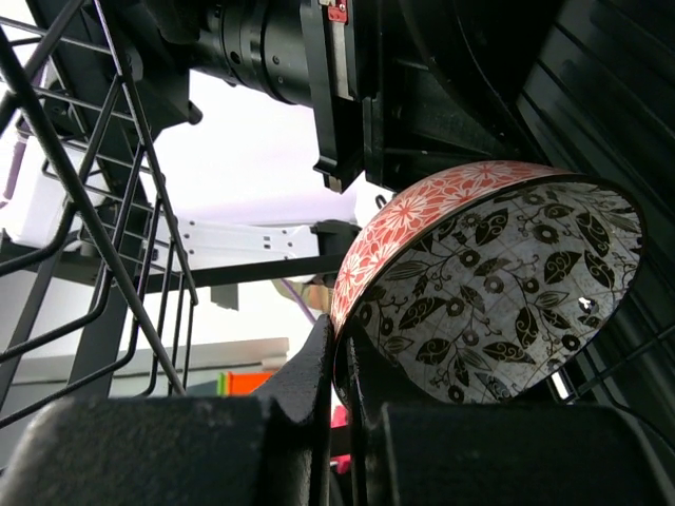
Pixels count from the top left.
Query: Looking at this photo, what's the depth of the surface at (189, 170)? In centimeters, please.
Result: 73.3 centimeters.
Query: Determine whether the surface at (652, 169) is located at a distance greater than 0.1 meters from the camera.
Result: yes
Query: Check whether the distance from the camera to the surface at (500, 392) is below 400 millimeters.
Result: yes
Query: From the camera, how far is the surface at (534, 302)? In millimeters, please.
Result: 172 millimeters, roughly.
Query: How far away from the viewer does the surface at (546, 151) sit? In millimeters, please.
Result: 241 millimeters or so.
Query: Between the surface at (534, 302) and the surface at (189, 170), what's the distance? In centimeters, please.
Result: Around 68.7 centimeters.
